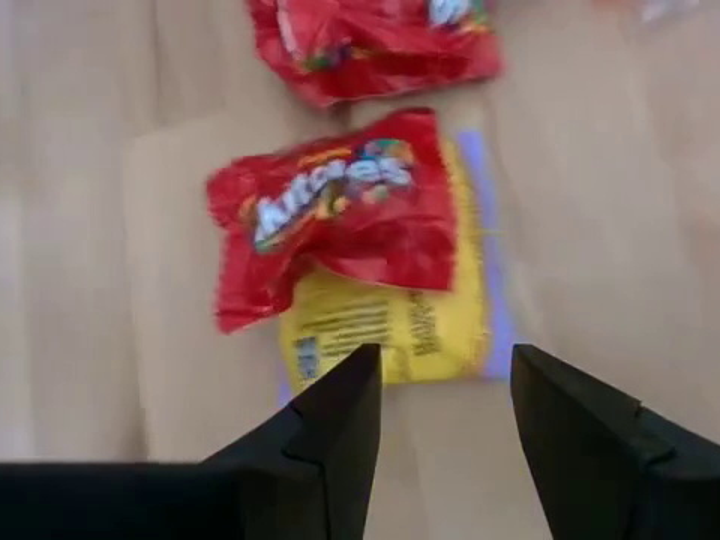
Input: am i right that the yellow packet at pixel (387, 324) is further from camera than the spot at (158, 284)
Output: no
Input: Check: the spot at (327, 69) nearer than 23 centimetres to camera?
Output: yes
Input: Roughly how far is the red packet at pixel (332, 210) from the spot at (158, 284) in the actual scene (cm)? No need to be exact. Say it as you would aloud.
Output: eight centimetres
Input: Need depth of the red packet at pixel (332, 210) from the camera. Give it in cm. No need to be exact. Say it as you would aloud.
Output: thirteen centimetres
Input: The spot at (542, 198) from the yellow packet at pixel (387, 324), distance (cm)? No need to be exact. Say it as you would aloud.
Output: six centimetres
Input: In this picture, how far from the camera is the spot at (363, 71) (cm)? No need to be exact. Say it as you would aloud.
Output: sixteen centimetres
